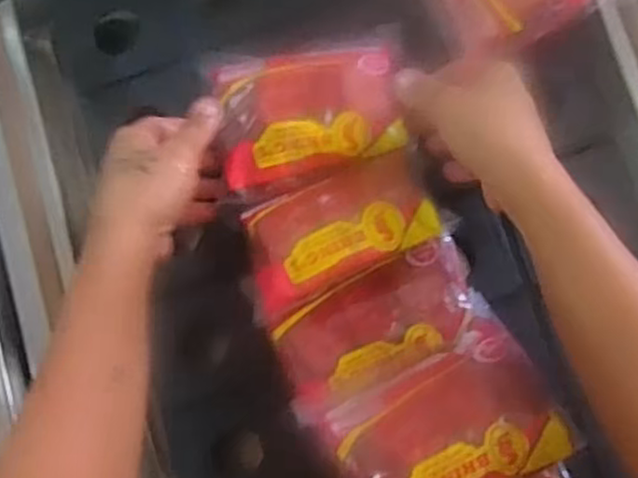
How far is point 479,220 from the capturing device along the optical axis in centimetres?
49.5

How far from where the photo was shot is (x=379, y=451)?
0.39 meters

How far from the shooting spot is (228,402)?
50.2cm

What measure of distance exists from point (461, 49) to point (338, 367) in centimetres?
23.2

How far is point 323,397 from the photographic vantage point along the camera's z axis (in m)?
0.44

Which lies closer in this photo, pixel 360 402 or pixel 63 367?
pixel 63 367

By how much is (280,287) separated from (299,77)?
0.15 m

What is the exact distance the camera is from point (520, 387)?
0.40 metres

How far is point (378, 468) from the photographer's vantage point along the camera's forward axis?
38.8 centimetres

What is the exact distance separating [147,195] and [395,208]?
14.8 centimetres

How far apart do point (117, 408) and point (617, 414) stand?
0.27 meters

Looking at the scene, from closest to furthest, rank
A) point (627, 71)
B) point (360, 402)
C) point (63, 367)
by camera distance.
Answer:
point (63, 367) < point (360, 402) < point (627, 71)

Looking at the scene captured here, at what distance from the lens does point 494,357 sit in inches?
16.38

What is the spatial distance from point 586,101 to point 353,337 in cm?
23.4

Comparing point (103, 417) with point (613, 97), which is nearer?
point (103, 417)

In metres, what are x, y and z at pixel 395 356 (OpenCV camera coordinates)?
(0.050, 0.076, 0.445)

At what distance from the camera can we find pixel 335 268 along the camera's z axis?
44.1 cm

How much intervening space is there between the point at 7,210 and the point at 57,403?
0.23 m

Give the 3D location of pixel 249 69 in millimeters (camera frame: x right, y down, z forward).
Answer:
(-46, -115, 513)

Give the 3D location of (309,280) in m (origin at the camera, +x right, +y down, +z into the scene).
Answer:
(-0.005, 0.027, 0.441)

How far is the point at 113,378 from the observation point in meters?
0.39

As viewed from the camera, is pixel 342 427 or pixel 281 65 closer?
pixel 342 427

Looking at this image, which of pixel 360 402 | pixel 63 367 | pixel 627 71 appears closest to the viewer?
pixel 63 367
